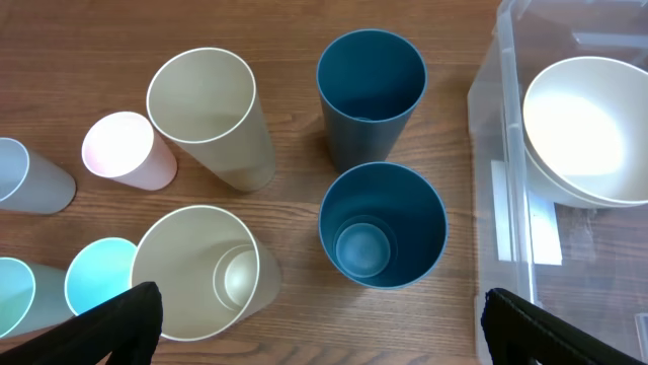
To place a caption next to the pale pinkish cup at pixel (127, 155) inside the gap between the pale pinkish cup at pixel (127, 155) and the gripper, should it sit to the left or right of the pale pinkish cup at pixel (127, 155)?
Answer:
Right.
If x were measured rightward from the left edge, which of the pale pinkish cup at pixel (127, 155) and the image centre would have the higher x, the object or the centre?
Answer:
The centre.
